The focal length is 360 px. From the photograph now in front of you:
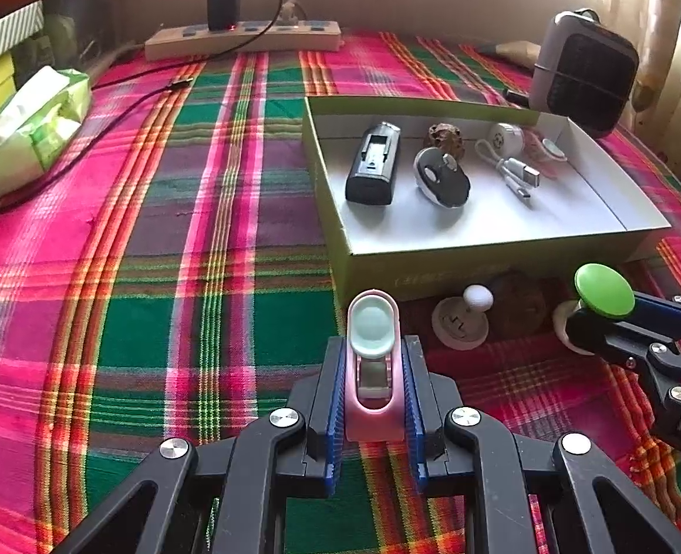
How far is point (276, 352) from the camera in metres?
0.149

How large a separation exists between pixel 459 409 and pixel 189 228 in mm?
165

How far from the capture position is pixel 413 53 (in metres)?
0.424

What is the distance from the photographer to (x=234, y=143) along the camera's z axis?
0.787 ft

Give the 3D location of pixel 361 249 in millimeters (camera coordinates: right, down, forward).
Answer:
(11, -14, 184)

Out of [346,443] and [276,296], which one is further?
[276,296]

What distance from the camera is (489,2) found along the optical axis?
0.461m

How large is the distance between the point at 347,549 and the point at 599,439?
123 mm

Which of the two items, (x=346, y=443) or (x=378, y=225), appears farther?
(x=378, y=225)

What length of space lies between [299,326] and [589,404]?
0.145m

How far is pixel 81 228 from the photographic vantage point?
0.589 ft

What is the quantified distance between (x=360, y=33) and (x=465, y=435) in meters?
0.563

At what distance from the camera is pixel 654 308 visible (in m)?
0.125

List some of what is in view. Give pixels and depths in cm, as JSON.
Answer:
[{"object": "black remote", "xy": [441, 177], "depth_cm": 20.0}, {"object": "green-rimmed box", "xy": [489, 255], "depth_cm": 14.9}, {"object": "small white knob-topped disc", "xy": [463, 320], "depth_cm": 14.4}, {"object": "power strip", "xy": [243, 35], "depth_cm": 35.6}, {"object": "pink clip-like gadget", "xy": [372, 373], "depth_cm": 10.7}, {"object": "brown ball", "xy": [519, 308], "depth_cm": 14.9}]

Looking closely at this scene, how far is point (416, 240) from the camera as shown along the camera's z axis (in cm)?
19.2

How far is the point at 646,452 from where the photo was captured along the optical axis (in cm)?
11.8

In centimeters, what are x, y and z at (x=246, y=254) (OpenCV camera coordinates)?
(-4.8, -1.1, 17.9)

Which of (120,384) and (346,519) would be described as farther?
(120,384)
